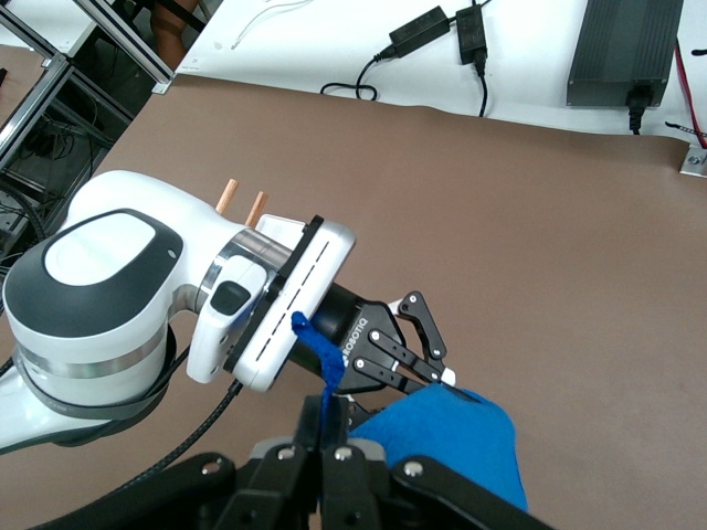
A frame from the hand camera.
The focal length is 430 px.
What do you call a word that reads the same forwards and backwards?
A palindrome
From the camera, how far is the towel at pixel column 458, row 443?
Around 7.0 inches.
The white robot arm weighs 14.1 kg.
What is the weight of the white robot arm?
14.1 kg
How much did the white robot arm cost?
I can't tell the price of the robot arm from a photo.
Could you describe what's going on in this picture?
A white and grey robot arm with a black gripper reaches over a brown work surface, next to a piece of blue cloth. Part of another black device shows at the bottom edge. Behind the brown surface, black cables and power adapters lie on a white surface.
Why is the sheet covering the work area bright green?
The covering on the work area is actually brown, not green.
